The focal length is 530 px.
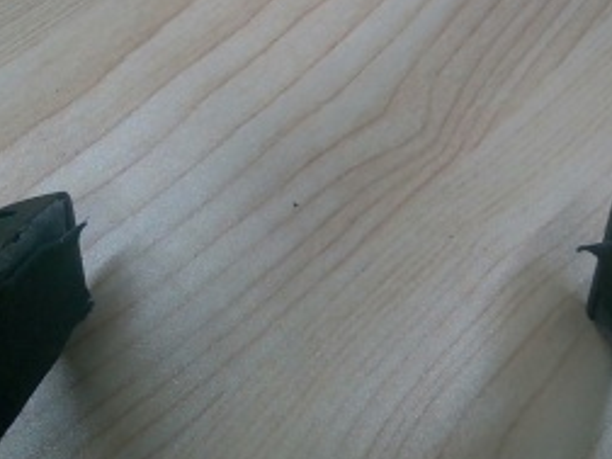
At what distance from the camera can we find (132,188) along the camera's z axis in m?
0.10

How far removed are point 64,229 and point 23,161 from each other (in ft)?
0.11

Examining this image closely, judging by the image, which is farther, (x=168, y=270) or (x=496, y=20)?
(x=496, y=20)

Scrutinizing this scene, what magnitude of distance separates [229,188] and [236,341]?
0.03 metres

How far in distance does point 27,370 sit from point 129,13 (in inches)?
3.40

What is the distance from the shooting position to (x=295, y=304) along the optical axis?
9.6 centimetres

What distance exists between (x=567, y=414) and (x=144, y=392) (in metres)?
0.07

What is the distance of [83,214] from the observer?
0.10 m

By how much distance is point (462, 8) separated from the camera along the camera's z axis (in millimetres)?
124

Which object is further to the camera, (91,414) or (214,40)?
(214,40)

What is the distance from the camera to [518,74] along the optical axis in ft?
0.38

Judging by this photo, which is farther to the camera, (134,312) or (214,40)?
(214,40)

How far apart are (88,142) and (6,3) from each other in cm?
4.6

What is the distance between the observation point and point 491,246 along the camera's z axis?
0.10 meters

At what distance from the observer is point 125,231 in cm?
10.1

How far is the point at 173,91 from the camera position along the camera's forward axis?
0.11 meters

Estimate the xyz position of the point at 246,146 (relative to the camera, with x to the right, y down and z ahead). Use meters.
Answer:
(-0.012, -0.017, 0.108)

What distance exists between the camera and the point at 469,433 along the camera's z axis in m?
0.09

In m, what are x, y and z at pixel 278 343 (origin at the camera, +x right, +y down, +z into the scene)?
(-0.005, 0.020, 0.094)

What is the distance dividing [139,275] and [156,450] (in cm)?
3.1

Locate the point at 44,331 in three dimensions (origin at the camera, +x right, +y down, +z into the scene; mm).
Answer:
(-37, 14, 74)
